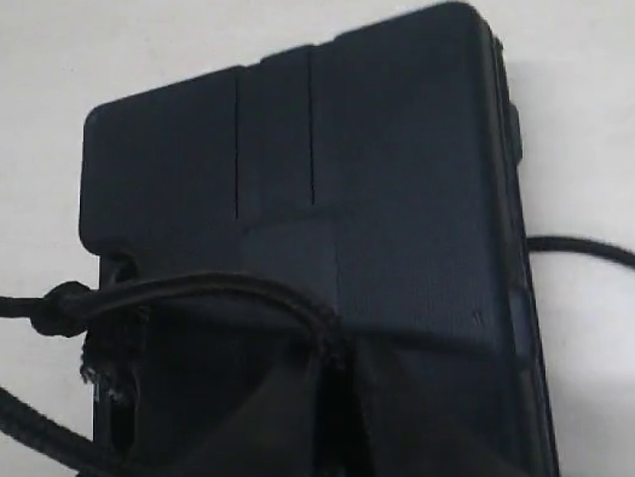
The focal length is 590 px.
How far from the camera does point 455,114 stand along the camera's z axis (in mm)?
218

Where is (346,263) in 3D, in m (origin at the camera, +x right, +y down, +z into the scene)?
(0.011, 0.009, 0.224)

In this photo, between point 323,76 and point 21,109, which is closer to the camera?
point 323,76

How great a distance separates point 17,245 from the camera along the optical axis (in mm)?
429

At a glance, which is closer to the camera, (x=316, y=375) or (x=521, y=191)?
(x=316, y=375)

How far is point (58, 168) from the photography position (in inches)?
16.85

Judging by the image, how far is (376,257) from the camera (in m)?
0.22

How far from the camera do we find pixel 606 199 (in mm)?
257

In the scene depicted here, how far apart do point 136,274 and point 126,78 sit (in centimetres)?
20.1

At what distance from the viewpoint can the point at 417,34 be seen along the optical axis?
23.3 centimetres

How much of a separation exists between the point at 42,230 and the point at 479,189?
1.072ft

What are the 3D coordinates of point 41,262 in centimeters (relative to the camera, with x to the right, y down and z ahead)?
(-18.9, 1.6, 41.4)

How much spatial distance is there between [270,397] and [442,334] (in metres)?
0.13

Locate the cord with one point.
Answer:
(214, 283)

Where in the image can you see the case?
[361,150]

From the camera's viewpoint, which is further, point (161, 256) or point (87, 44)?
point (87, 44)

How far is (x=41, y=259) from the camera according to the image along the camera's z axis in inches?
16.30

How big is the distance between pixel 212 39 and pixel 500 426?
303 millimetres

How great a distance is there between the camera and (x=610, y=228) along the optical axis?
0.25m

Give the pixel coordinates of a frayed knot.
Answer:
(58,306)
